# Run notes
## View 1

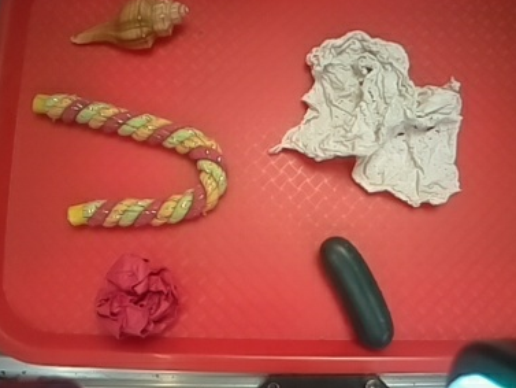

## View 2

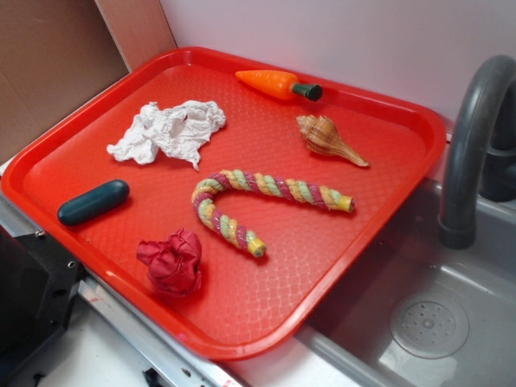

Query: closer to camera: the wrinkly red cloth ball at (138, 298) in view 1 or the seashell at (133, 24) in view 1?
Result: wrinkly red cloth ball
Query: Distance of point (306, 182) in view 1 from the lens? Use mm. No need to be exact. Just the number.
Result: 295
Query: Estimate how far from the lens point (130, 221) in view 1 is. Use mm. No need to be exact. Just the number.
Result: 283
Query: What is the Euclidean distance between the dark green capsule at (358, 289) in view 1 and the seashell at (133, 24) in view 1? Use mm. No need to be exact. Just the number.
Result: 221
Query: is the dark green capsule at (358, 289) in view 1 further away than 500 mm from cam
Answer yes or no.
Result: no
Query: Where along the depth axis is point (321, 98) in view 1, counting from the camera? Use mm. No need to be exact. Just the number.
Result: 300
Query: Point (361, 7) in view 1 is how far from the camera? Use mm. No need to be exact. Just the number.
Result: 314
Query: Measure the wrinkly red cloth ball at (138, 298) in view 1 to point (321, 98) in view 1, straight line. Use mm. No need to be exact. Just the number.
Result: 170
